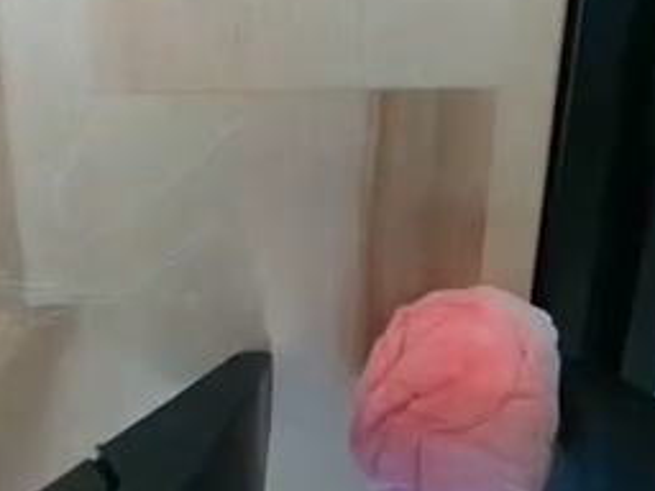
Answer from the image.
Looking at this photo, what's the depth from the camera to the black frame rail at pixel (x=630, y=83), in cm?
10.3 centimeters.
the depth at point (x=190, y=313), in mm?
108 millimeters.
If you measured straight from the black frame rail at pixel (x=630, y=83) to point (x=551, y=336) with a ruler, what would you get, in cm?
3.3 centimeters.
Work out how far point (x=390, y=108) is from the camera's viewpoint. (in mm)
101 millimeters.
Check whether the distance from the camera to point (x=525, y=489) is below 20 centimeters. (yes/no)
Yes.
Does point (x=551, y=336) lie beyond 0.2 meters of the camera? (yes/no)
No.
